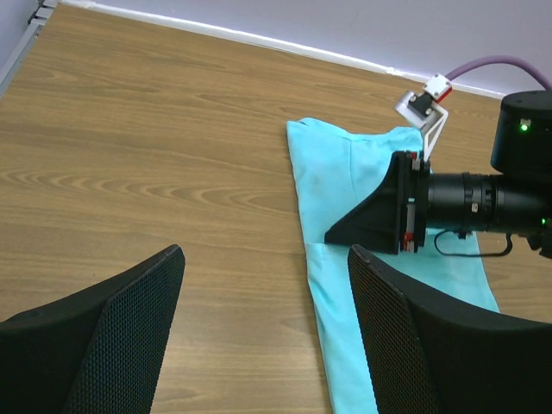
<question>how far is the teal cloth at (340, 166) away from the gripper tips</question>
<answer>The distance separating the teal cloth at (340, 166) from the fingertips is 13.0 inches.</answer>
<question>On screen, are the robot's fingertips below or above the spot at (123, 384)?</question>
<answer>The robot's fingertips appear above the spot at (123, 384) in the picture.</answer>
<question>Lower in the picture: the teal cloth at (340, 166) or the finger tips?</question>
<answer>The finger tips are lower in the picture.</answer>
